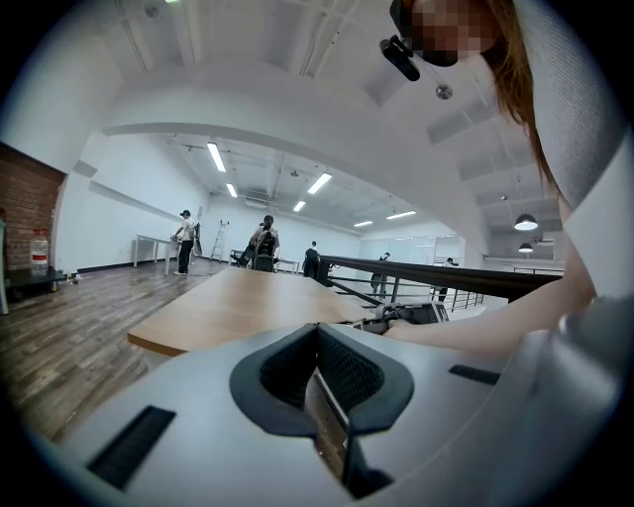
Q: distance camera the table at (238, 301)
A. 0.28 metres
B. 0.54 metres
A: B
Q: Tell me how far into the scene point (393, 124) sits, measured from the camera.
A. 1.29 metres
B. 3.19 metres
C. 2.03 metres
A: C
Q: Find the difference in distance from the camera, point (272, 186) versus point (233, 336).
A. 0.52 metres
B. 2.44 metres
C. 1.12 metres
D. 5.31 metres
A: D
